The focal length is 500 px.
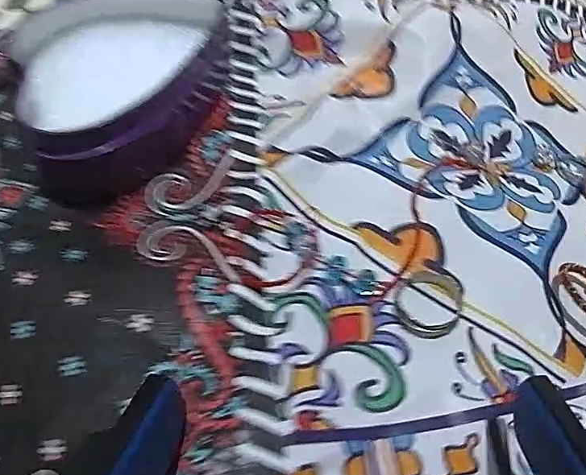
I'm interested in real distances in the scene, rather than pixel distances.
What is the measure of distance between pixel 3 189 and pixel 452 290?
17.4cm

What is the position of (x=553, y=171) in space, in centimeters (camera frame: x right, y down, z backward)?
(11.5, -3.0, -19.7)

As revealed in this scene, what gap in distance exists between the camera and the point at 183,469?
0.365 feet

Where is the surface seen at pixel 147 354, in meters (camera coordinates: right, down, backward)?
(-0.041, 0.032, -0.131)

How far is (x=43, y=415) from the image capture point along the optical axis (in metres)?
0.117

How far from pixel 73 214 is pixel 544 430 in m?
0.160

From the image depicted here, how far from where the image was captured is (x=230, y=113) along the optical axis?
19.9 cm

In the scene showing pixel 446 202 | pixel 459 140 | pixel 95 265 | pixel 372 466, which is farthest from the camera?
pixel 459 140

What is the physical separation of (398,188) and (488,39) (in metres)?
0.101

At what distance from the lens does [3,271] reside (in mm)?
146

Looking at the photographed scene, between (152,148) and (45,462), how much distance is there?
0.108 meters

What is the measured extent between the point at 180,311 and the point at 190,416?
1.29 inches

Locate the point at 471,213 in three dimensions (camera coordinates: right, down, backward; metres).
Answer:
(0.065, -0.009, -0.171)

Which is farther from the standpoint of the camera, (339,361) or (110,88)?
(110,88)

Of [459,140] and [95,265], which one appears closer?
[95,265]

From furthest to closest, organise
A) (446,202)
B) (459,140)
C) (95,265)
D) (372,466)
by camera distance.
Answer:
(459,140) → (446,202) → (95,265) → (372,466)

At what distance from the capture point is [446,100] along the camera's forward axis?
20.6cm

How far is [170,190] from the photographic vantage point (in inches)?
6.91

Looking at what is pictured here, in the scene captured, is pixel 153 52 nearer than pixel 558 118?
Yes

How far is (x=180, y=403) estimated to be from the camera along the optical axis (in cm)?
10.7

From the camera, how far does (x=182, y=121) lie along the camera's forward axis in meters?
0.175

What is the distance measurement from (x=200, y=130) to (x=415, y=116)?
3.54 inches

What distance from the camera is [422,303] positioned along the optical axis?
15.0cm
